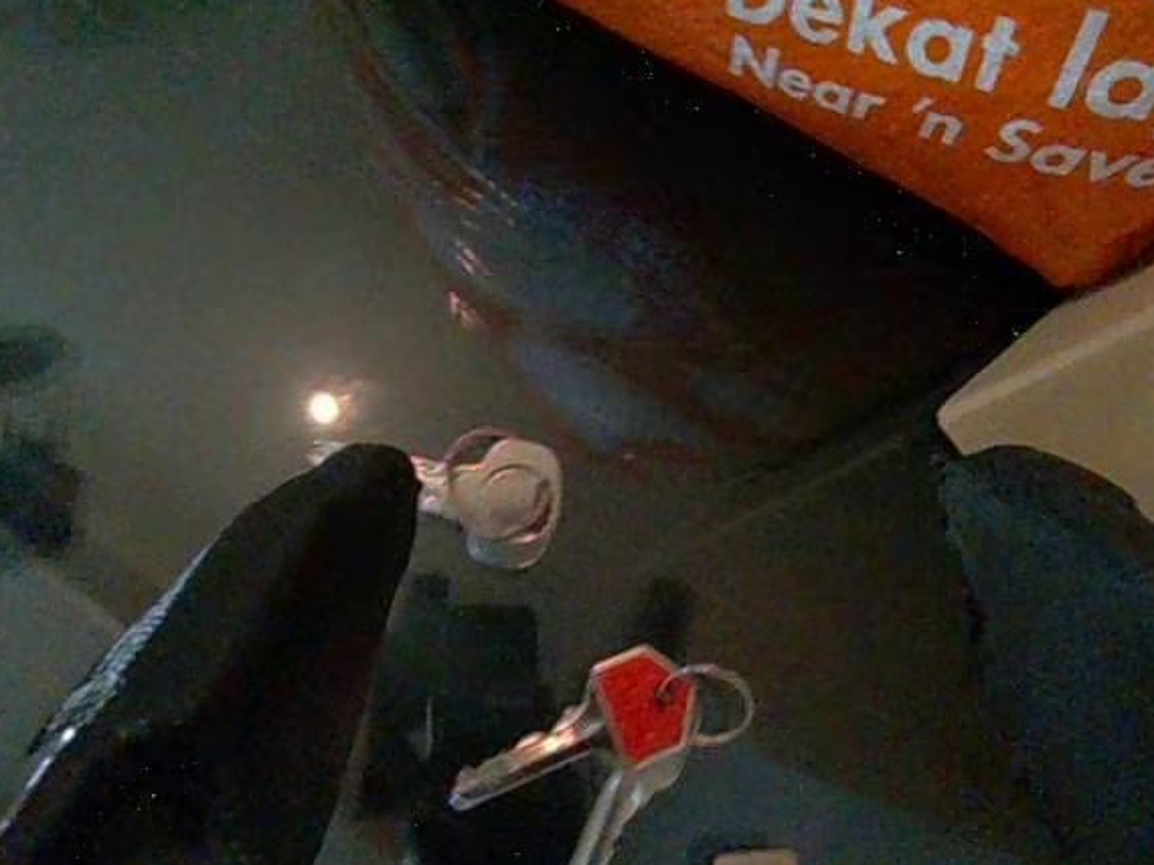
**Pushing the orange bag at pixel (x=1055, y=75) from its left side in the image, would it travel toward the middle or the edge of the photo?
Options: the edge | the middle**
the edge

**With the gripper at the image centre, which of its sides is less likely to bump the orange bag at pixel (x=1055, y=75), left or right?
Options: right | left**
left

